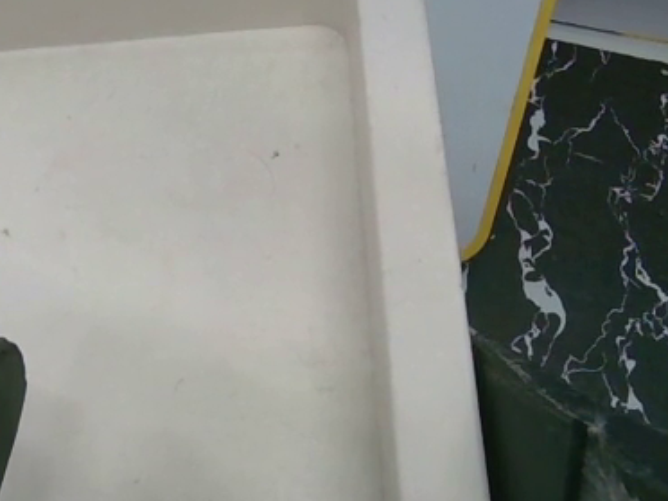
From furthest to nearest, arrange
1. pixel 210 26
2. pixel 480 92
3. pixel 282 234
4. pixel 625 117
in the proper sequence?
pixel 625 117 → pixel 480 92 → pixel 210 26 → pixel 282 234

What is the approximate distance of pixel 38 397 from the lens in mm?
170

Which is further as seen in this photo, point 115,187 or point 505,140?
point 505,140

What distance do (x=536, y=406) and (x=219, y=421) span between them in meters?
0.075

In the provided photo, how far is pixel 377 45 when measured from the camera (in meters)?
0.158

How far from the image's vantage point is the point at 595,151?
47.2cm

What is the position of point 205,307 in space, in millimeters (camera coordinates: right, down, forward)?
(-29, 13, 170)

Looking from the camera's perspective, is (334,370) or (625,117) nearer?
(334,370)

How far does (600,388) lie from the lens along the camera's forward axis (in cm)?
41.3

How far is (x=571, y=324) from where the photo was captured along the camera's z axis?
1.405ft

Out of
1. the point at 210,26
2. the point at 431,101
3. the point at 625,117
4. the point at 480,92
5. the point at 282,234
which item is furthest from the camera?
the point at 625,117

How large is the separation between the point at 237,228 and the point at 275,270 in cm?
1.4

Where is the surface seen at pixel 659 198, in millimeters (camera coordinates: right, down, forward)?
(185, -29, 458)

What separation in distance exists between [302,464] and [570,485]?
7.1 cm

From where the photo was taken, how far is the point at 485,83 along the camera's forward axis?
36.8 cm

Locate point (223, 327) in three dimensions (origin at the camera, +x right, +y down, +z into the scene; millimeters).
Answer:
(-24, 17, 168)

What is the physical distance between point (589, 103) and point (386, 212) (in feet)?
1.252

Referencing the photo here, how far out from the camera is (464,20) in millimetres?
358

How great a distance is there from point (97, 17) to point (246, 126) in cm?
5.1

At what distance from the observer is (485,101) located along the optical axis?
372mm

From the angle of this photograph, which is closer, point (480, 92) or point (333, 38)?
point (333, 38)

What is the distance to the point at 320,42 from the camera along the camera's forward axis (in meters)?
0.192
